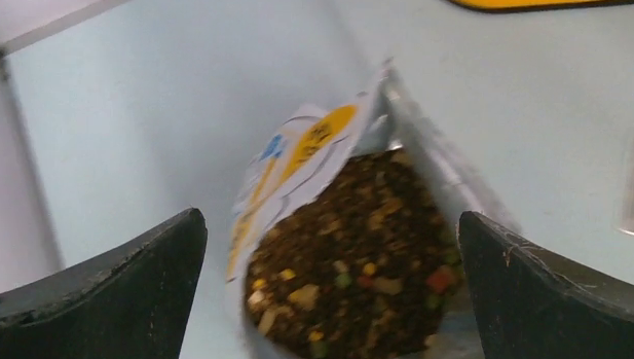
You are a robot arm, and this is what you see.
### Where along the depth axis is the point at [538, 183], counting from the camera?
(A) 0.487 meters
(B) 0.817 meters
A

### Given the point at [250, 160] and the point at [401, 330], return the one closer to the camera.
(A) the point at [401, 330]
(B) the point at [250, 160]
A

### Does the point at [223, 338] or the point at [278, 285] sit farther from the camera?
(A) the point at [278, 285]
(B) the point at [223, 338]
B

### Work out how far the point at [401, 330] is from the point at [538, 183].
(A) 0.141 meters
(B) 0.254 meters
B

### camera to the point at [158, 69] distance pls
(A) 1.211 meters
(B) 0.574 meters
B

### Quick one: depth of the point at [52, 99]?
(A) 0.589 meters
(B) 0.340 meters
A

### Kindly provide the distance between the point at [250, 160] and the point at [158, 69].
(A) 0.176 meters
(B) 0.109 meters
A

